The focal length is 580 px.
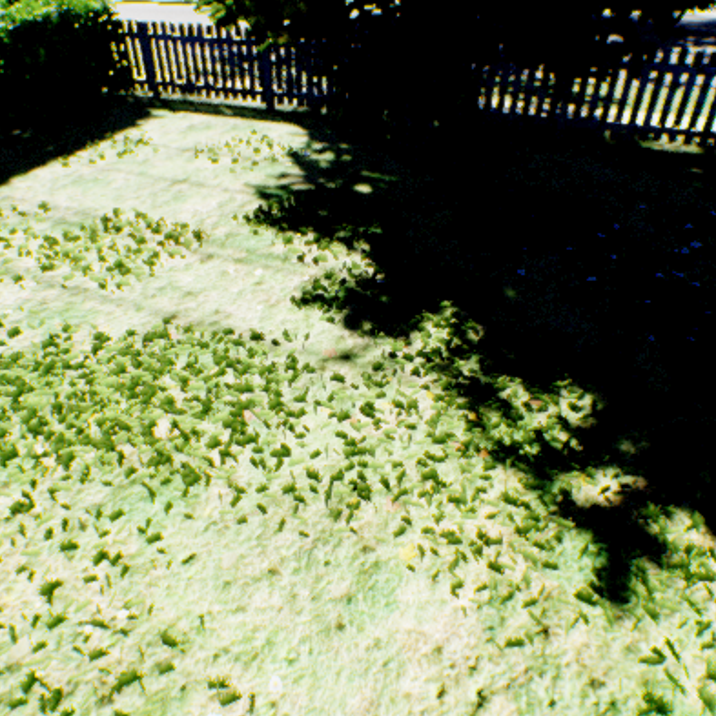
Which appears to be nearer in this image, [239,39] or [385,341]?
[385,341]

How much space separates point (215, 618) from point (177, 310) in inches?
117

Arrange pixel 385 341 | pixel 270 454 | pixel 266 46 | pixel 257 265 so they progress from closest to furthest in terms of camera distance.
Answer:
pixel 270 454, pixel 385 341, pixel 257 265, pixel 266 46

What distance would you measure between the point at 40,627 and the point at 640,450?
3.66m

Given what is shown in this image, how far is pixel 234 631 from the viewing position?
9.49 feet

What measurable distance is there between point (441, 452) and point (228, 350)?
1.92m

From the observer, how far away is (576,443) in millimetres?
3935

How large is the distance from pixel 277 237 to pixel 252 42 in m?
5.60

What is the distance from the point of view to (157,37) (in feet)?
34.3

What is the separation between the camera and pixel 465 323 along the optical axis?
5.06 meters

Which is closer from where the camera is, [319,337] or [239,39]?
[319,337]

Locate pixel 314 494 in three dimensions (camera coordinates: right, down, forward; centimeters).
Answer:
(-27, 83, 357)

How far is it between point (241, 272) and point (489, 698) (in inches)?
167

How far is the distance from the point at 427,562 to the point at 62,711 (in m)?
1.86

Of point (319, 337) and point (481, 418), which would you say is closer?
point (481, 418)

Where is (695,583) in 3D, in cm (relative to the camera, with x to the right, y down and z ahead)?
(176, 118, 317)

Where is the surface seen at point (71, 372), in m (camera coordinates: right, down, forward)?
(-2.24, 0.11, 4.46)

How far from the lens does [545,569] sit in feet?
10.5

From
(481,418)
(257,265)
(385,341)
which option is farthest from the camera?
(257,265)

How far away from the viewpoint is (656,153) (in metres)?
8.55

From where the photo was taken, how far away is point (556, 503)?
3.52m

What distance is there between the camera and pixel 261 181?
7.66 metres

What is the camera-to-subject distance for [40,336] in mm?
4832
